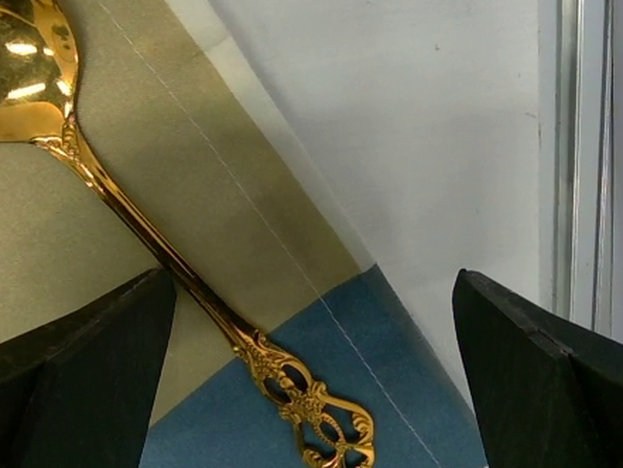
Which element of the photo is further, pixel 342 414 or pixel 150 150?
pixel 342 414

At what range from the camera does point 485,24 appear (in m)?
0.15

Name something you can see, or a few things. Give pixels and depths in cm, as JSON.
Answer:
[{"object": "spoon", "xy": [76, 136], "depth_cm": 12.9}]

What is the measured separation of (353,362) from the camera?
0.17m

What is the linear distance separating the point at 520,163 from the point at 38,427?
0.483 feet

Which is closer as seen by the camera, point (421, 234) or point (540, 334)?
point (540, 334)

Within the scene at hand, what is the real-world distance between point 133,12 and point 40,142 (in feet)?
0.12

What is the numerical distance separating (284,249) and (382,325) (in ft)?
0.13

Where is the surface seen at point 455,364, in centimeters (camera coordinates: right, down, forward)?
(4.8, 4.3, 18.7)

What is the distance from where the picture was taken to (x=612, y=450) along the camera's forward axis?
70 millimetres

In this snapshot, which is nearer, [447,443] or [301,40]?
[301,40]

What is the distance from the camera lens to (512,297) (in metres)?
0.12

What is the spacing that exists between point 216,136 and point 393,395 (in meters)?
0.10

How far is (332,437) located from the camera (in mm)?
177

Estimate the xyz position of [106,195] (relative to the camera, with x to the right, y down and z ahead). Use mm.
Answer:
(-50, -9, 136)

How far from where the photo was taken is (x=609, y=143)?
213 mm

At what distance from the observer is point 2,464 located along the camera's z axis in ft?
0.23

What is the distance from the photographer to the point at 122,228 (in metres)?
0.14
